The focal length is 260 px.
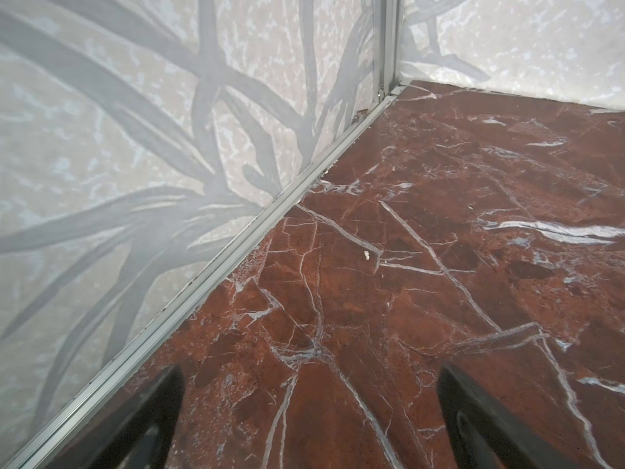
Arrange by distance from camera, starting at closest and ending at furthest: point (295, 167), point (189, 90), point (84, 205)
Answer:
point (84, 205), point (189, 90), point (295, 167)

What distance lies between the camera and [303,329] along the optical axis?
206mm

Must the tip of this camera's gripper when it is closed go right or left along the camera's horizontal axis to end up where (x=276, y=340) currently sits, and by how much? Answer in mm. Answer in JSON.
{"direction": "left", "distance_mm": 26}

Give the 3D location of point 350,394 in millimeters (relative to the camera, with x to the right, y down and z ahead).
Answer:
(25, 99, 175)

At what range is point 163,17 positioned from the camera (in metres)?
0.202

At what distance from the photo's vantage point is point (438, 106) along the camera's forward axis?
348 mm

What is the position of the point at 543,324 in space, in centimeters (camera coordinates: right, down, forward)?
(15.6, 5.7, 17.9)

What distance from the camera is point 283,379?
188 mm

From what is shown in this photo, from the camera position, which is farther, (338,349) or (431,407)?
(338,349)

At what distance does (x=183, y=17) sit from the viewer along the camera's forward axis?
0.211m

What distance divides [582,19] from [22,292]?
0.586m

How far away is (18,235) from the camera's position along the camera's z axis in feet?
0.610

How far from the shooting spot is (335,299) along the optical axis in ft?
0.708

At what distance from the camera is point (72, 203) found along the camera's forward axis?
0.203 m

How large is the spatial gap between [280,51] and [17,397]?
1.286ft

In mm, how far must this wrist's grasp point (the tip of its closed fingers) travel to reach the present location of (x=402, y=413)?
105

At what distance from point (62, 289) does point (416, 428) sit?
11.28 inches

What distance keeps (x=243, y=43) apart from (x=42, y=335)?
0.303 meters

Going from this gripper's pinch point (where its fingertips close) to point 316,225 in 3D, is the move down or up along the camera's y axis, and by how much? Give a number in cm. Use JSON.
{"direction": "up", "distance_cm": 5.9}

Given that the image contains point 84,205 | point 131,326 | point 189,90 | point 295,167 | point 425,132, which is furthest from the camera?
point 295,167

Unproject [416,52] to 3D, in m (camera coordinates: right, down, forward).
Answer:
(0.161, -0.264, 0.407)

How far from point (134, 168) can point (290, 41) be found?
0.210 meters

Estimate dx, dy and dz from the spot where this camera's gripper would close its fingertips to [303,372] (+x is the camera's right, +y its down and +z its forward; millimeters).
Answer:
(-5, 42, 94)

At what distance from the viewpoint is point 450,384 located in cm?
8.7

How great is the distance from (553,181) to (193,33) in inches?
13.60

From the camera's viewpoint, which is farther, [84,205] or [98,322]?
[98,322]

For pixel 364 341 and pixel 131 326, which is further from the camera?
pixel 131 326
